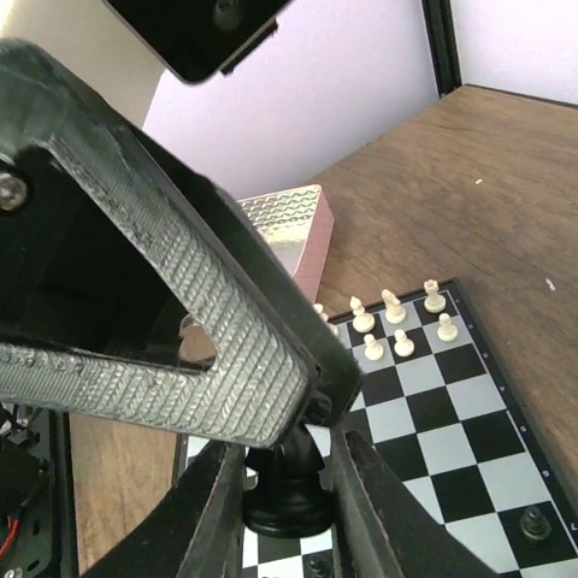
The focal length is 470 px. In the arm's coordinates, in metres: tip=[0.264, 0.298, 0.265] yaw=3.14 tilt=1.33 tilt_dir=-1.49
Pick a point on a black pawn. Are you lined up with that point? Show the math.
Black pawn: pixel (535, 524)
Spot straight below the gripper: (287, 458)
Gap right in the image ≈ 0.068 m
Gap up in the image ≈ 0.068 m (measured in the arm's xy plane; from this camera angle, the point appears below the landing spot)
Image right, in the arm's axes = (cos(yaw), sin(yaw)) = (cos(3.14), sin(3.14)) = (-1.000, 0.002)
Image up, in the arm's axes = (-sin(yaw), cos(yaw)) = (-0.002, -1.000)
Move = gap right · image right + gap up · image up = 0.068 · (-1.000, 0.002) + 0.068 · (-0.002, -1.000) = (-0.068, -0.068) m
Goal = tip + move = (0.264, 0.298) + (-0.068, -0.068) = (0.196, 0.230) m
Length of the move = √((-0.068)² + (-0.068)²) = 0.096 m
Lined up (within 0.02 m)? 0.096 ≥ 0.02, so no
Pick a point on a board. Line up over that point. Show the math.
Board: pixel (441, 410)
Spot straight below the gripper: (287, 458)
Gap right in the image ≈ 0.037 m
Gap up in the image ≈ 0.158 m
Image right, in the arm's axes = (cos(yaw), sin(yaw)) = (cos(3.14), sin(3.14)) = (-1.000, 0.002)
Image up, in the arm's axes = (-sin(yaw), cos(yaw)) = (-0.002, -1.000)
Move = gap right · image right + gap up · image up = 0.037 · (-1.000, 0.002) + 0.158 · (-0.002, -1.000) = (-0.037, -0.158) m
Goal = tip + move = (0.264, 0.298) + (-0.037, -0.158) = (0.227, 0.140) m
Length of the move = √((-0.037)² + (-0.158)²) = 0.162 m
Already lined up (within 0.02 m)? 0.162 ≥ 0.02, so no
